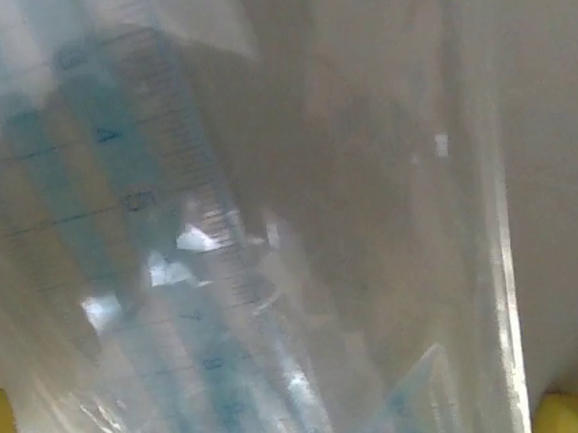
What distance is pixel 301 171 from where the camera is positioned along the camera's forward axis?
73mm

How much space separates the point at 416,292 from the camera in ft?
0.270

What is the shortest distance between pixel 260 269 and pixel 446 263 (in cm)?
2.8

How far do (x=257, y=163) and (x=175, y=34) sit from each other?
0.020 m

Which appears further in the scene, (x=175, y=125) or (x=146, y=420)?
(x=146, y=420)

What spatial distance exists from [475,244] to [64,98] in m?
0.060

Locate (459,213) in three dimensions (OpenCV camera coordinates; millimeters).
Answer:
(24, 0, 76)

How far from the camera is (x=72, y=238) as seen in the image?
0.258 feet

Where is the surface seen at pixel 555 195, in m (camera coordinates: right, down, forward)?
(0.035, -0.003, 0.071)

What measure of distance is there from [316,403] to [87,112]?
61mm

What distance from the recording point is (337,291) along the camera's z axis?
8.2cm

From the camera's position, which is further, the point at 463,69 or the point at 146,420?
the point at 146,420

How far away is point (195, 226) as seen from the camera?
0.077m

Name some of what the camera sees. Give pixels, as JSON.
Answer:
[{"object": "film", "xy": [186, 241]}]

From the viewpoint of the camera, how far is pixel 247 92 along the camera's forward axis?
0.224ft

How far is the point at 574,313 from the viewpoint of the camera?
0.081 m

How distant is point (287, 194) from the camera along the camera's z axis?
0.246 feet
